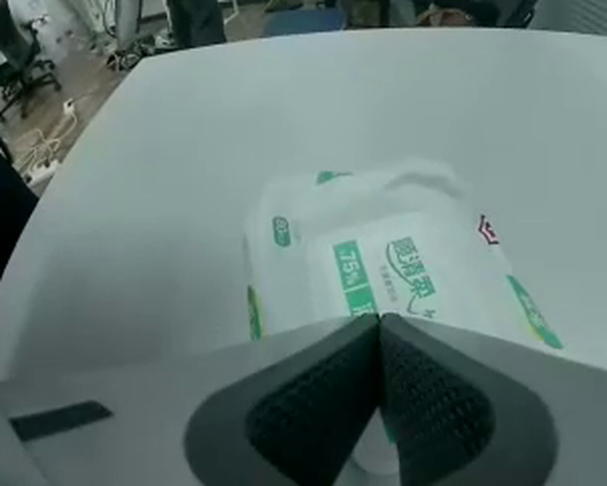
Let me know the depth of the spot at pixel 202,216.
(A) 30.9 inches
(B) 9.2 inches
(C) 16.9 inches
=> (B) 9.2 inches
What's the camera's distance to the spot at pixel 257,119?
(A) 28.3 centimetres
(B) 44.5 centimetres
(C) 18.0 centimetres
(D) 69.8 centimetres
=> (A) 28.3 centimetres
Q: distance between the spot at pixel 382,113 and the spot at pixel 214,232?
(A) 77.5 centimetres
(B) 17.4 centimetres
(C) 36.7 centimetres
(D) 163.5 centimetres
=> (B) 17.4 centimetres
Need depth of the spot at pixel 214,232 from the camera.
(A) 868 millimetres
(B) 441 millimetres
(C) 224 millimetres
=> (C) 224 millimetres
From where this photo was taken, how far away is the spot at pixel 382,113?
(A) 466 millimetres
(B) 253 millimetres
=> (B) 253 millimetres
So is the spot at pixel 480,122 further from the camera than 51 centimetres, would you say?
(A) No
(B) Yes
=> (A) No
